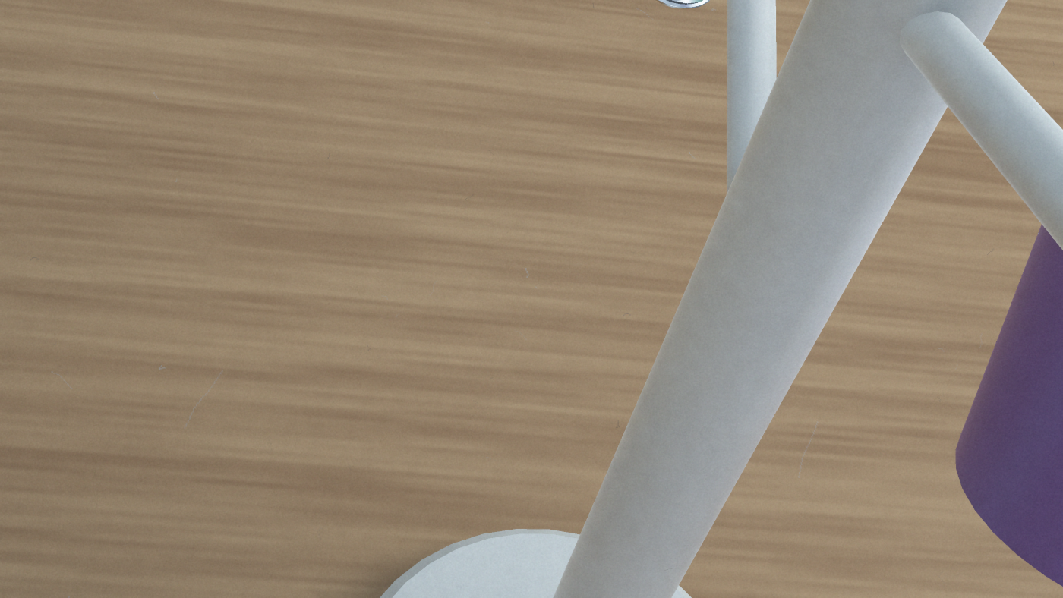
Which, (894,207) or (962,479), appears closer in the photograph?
(962,479)

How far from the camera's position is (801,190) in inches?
8.60

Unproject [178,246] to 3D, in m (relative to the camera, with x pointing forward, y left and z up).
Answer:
(0.466, 0.103, 0.015)

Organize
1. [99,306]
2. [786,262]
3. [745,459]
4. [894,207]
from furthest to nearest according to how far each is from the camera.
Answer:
1. [894,207]
2. [99,306]
3. [745,459]
4. [786,262]

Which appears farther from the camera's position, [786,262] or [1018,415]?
[1018,415]

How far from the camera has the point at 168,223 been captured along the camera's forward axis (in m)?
0.471

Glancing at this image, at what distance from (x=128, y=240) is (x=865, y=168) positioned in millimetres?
299

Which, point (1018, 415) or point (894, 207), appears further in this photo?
point (894, 207)

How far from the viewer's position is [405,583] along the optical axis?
0.400 metres

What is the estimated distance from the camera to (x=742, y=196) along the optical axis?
0.753 feet

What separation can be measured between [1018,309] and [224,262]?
0.830 feet

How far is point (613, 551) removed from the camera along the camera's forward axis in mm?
304

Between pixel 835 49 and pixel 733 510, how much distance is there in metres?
0.263

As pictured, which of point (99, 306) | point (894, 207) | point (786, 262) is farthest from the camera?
point (894, 207)

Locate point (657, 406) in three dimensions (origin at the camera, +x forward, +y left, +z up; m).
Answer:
(0.270, -0.021, -0.018)

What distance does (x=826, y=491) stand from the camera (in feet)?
1.498

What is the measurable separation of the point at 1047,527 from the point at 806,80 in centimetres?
10.9

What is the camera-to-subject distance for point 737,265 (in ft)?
0.773

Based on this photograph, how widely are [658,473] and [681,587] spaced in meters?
0.146

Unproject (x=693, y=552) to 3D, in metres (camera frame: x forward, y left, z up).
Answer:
(0.304, -0.031, -0.048)

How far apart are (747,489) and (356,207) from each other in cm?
14.4

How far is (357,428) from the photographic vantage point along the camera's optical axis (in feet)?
1.446

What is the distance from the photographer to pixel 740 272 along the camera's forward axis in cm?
23.6
